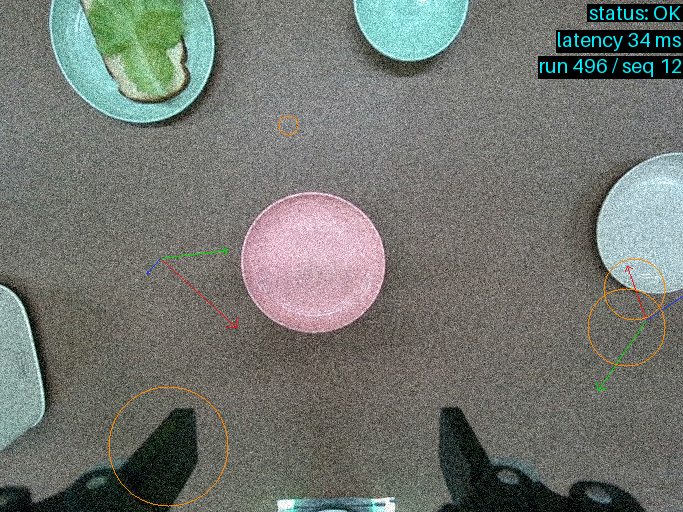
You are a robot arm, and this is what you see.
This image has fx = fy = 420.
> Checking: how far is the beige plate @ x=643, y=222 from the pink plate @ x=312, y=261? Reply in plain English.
The direct distance between the beige plate @ x=643, y=222 and the pink plate @ x=312, y=261 works out to 0.470 meters.
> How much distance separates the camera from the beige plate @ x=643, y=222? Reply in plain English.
The beige plate @ x=643, y=222 is at a depth of 0.579 meters.
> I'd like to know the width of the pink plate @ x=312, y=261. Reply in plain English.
The span of the pink plate @ x=312, y=261 from edge to edge is 0.197 meters.
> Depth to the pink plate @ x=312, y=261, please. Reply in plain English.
The pink plate @ x=312, y=261 appears at a camera distance of 0.593 meters.
